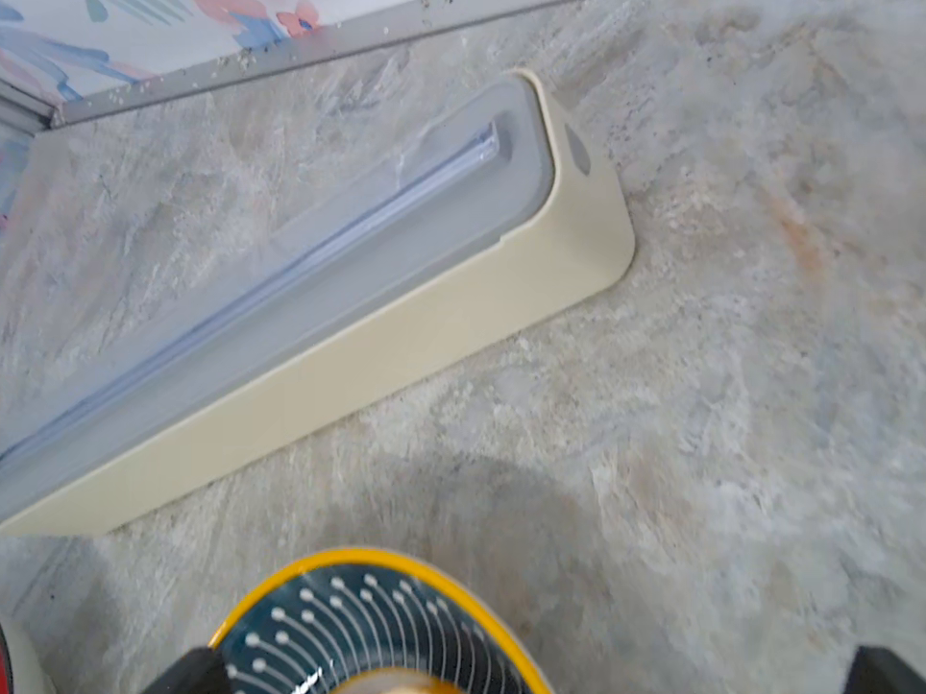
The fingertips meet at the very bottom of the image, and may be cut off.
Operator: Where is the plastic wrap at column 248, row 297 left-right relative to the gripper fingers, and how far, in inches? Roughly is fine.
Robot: Left: 4 in
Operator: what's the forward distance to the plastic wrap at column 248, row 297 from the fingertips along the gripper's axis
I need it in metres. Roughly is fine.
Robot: 0.15 m
